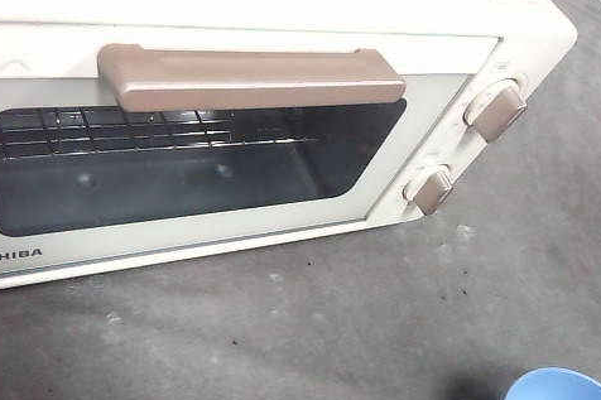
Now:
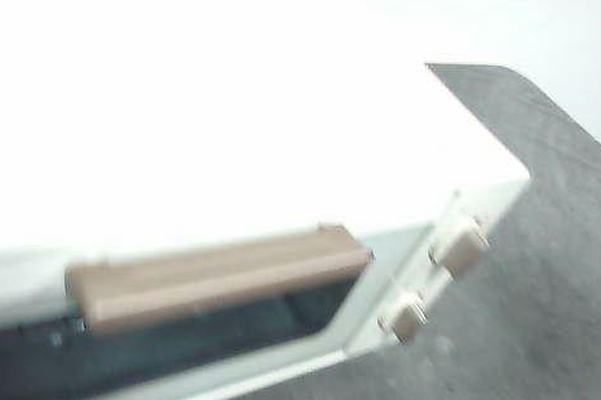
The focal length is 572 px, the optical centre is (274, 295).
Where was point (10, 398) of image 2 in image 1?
[40, 200]
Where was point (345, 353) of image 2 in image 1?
[365, 223]
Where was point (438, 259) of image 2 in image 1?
[472, 121]
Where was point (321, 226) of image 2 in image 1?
[357, 49]
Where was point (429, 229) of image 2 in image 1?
[466, 83]
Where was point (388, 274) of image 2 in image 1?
[418, 134]
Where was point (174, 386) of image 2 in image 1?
[196, 227]
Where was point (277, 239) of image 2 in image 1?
[311, 51]
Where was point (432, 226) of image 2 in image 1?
[469, 80]
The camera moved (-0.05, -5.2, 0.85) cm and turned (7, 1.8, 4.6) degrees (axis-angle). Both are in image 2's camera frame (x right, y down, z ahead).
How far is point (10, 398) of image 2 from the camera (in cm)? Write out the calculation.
Match in image 1: (40, 200)
Lens distortion: small
With the camera's turn undone = (40, 200) rotated by (-7, -1.8, -4.6) degrees = (17, 290)
Shift in y = 290 - 398 = -108 px
Pixels from centre = 290 - 295 = -5 px
Depth = (focal length * move down - pixels from centre * move ahead) / shift = (572 * (-5.2) - (-5) * 0.85) / (-108) = (-2974.4 - (-4.25)) / (-108) = -2970.15 / (-108) = 27.5 cm
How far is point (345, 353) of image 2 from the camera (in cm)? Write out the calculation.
Match in image 1: (365, 223)
Lens distortion: small
With the camera's turn undone = (365, 223) rotated by (-7, -1.8, -4.6) degrees = (343, 287)
Shift in y = 287 - 353 = -66 px
Pixels from centre = 287 - 295 = -8 px
Depth = (focal length * move down - pixels from centre * move ahead) / shift = (572 * (-5.2) - (-8) * 0.85) / (-66) = (-2974.4 - (-6.8)) / (-66) = -2967.6 / (-66) = 45.0 cm
